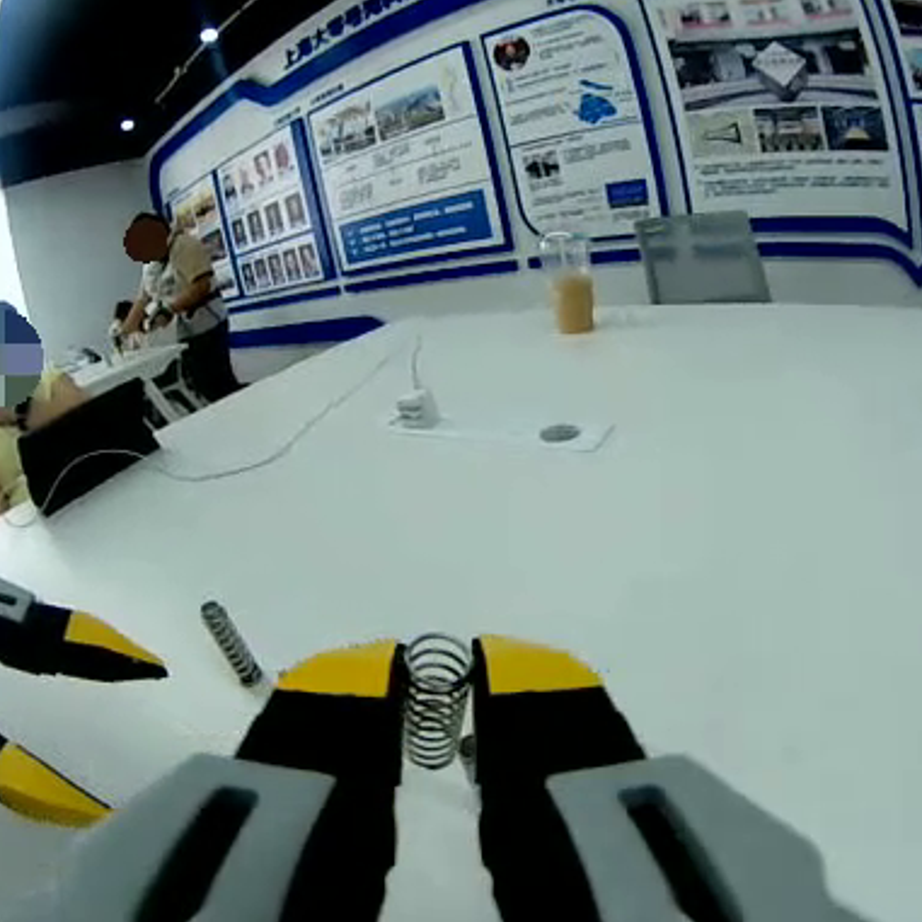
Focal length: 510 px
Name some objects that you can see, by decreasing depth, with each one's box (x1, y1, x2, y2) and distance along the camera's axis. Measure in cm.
gray chair: [636, 211, 772, 305], 151.3 cm
black laptop: [19, 380, 157, 515], 59.9 cm
white power adapter: [397, 387, 440, 428], 56.3 cm

